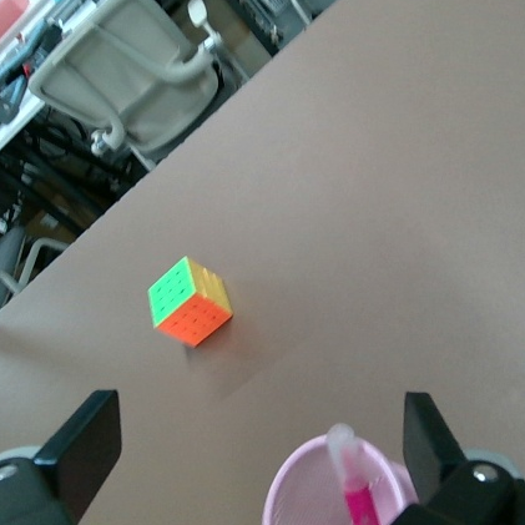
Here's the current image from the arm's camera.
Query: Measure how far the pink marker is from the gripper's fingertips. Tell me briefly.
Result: From the fingertips, the distance to the pink marker comes to 0.123 m.
